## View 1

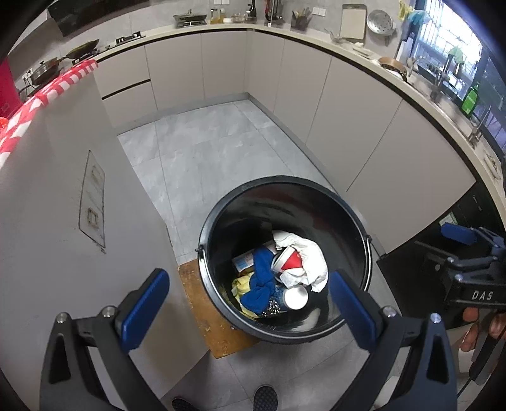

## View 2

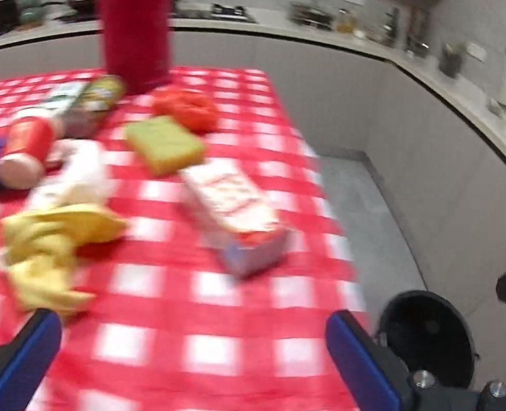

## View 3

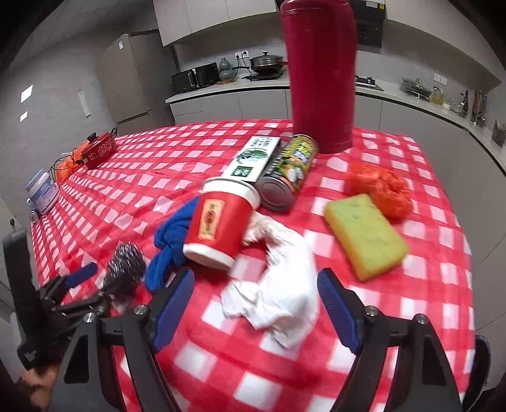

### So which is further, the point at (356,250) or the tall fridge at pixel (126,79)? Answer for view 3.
the tall fridge at pixel (126,79)

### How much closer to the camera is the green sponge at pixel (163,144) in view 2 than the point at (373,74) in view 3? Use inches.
34.3 inches

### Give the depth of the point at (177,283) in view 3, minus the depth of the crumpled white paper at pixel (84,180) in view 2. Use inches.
-6.3 inches

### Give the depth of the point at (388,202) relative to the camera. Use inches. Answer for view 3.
7.6 inches

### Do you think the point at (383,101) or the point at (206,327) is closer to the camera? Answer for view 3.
the point at (206,327)

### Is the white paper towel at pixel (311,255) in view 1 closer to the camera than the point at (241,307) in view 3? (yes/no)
no

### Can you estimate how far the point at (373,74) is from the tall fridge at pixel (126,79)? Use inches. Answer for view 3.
100.1 inches

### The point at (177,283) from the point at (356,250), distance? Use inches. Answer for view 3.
6.5 inches

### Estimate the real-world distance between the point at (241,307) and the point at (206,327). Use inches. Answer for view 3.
1.6 inches

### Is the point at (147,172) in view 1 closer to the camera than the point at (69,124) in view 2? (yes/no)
no

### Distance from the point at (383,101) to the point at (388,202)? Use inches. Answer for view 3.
55.7 inches

